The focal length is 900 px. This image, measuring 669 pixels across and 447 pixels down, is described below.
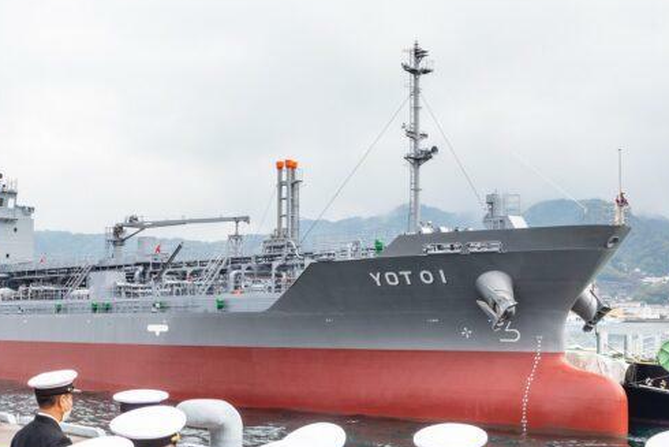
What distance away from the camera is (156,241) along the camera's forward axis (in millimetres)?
28266

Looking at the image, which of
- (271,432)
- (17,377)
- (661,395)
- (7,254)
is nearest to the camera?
(271,432)

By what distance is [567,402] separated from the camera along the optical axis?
59.4 ft

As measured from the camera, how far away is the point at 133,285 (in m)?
24.6

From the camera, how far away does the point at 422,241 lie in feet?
62.3

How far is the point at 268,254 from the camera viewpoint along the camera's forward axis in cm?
2377

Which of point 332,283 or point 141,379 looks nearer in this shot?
point 332,283

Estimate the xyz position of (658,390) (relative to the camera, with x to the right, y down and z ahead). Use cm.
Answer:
(731, 381, 2117)

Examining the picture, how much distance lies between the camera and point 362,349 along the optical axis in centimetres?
1931

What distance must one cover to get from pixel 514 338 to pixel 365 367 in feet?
10.4

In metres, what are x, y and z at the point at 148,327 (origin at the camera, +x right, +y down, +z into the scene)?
(-4.69, 2.62, 22.32)

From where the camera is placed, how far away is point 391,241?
65.3ft

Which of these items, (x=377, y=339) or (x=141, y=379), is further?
(x=141, y=379)

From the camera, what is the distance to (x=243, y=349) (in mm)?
20627

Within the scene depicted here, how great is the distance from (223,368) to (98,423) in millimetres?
3535

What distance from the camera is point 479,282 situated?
58.7 ft

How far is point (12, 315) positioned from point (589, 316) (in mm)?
16335

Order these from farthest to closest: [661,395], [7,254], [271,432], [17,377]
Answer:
[7,254], [17,377], [661,395], [271,432]

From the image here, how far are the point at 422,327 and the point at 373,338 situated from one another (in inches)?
43.2

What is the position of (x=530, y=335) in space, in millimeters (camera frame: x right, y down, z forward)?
(3834, 2232, 18226)

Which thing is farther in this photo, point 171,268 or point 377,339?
point 171,268

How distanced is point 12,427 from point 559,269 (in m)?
10.7

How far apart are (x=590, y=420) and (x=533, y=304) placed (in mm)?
2535
